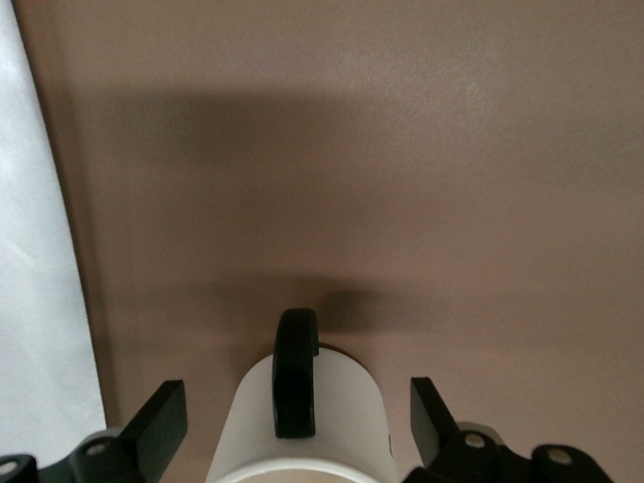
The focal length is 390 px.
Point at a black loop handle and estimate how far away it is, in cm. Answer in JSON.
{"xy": [296, 369], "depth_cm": 15.5}
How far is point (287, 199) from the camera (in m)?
0.197
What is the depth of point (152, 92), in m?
0.182
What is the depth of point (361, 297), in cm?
21.4
